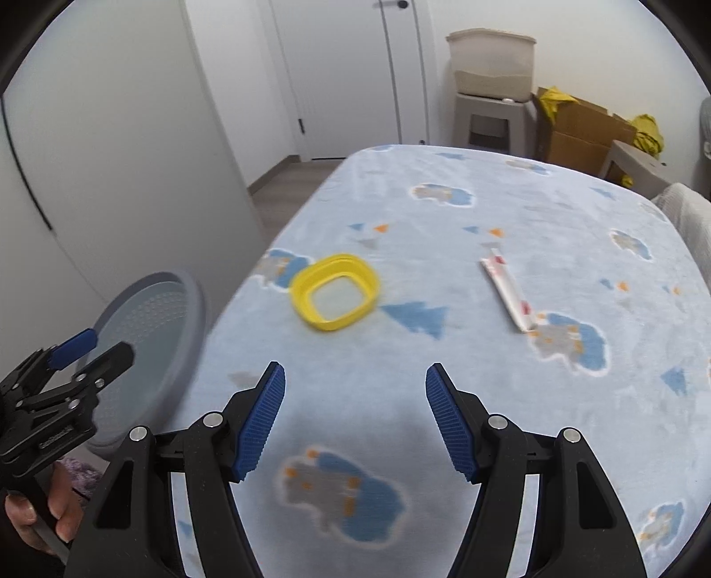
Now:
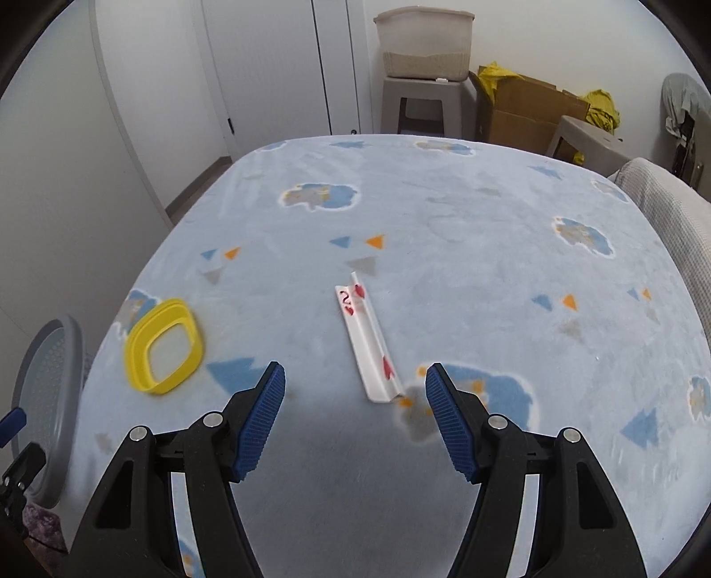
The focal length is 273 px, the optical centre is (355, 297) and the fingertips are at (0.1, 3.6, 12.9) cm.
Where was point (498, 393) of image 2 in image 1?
[585, 334]
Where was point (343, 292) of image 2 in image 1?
[486, 262]
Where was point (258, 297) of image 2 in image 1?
[416, 261]
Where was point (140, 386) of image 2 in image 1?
[314, 321]
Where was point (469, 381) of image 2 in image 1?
[568, 324]
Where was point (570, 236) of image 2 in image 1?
[621, 243]
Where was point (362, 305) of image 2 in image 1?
[503, 270]
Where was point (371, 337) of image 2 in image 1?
[512, 290]
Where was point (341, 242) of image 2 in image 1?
[471, 229]
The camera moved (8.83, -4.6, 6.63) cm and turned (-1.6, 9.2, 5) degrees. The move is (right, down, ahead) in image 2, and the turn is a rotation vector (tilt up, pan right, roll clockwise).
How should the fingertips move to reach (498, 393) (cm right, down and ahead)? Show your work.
Match in image 1: (585, 334)
Lens distortion: too large to triangulate
Estimated depth ≈ 13.8 cm
Right of the camera ≈ 8.4 cm
Down from the camera ≈ 5.6 cm
Offset = (right, down, depth) − fingertips = (8.4, 5.6, 13.8) − (0.1, 3.6, 12.9) = (8.3, 2.0, 0.9) cm
Would the fingertips close on that exact spot? no
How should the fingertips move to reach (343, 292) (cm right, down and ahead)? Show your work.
Match in image 1: (486, 262)
Lens distortion: too large to triangulate
Estimated depth ≈ 18.4 cm
Right of the camera = (x − centre x) × depth ÷ focal length = (343 − 355) × 18.4 ÷ 273 = -0.8 cm
Down from the camera = (y − centre y) × depth ÷ focal length = (292 − 297) × 18.4 ÷ 273 = -0.3 cm
Offset = (right, down, depth) − fingertips = (-0.8, -0.3, 18.4) − (0.1, 3.6, 12.9) = (-0.9, -3.9, 5.5) cm
Would the fingertips close on that exact spot? no
